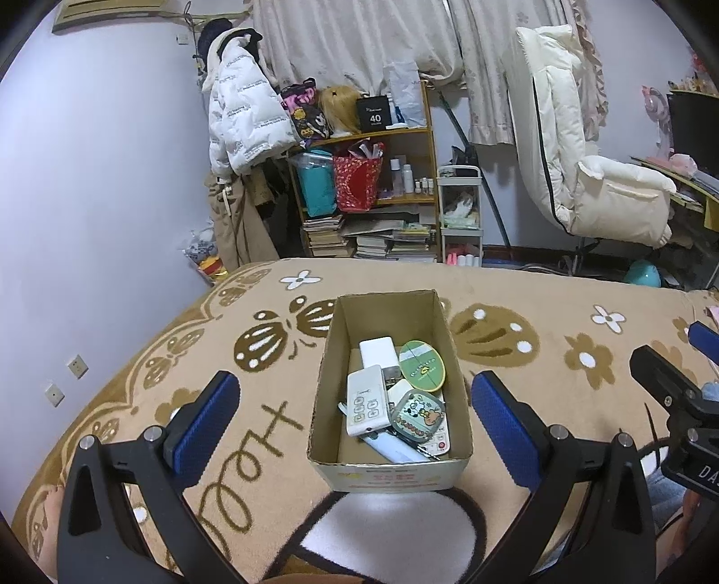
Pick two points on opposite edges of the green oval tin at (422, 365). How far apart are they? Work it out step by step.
Real size: about 5.6 cm
Edges: (408, 381), (437, 351)
Size in pixels = sqrt((437 - 408)^2 + (381 - 351)^2) = 42 px
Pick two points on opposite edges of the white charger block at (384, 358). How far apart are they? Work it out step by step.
Real size: about 5.1 cm
Edges: (362, 363), (397, 356)
Size in pixels = sqrt((397 - 362)^2 + (363 - 356)^2) = 36 px
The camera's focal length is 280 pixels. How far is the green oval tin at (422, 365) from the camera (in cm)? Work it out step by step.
Depth = focal length * real size / size in pixels = 280 * 5.6 / 42 = 37.3 cm
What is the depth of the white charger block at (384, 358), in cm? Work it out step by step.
Depth = focal length * real size / size in pixels = 280 * 5.1 / 36 = 39.7 cm
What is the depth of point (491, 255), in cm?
142.9
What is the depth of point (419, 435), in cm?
27.3
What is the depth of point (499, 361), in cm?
37.7
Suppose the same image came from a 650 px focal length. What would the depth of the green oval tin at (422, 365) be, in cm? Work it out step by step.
Depth = focal length * real size / size in pixels = 650 * 5.6 / 42 = 86.7 cm
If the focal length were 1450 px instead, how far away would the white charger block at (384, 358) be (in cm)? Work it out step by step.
Depth = focal length * real size / size in pixels = 1450 * 5.1 / 36 = 205.4 cm
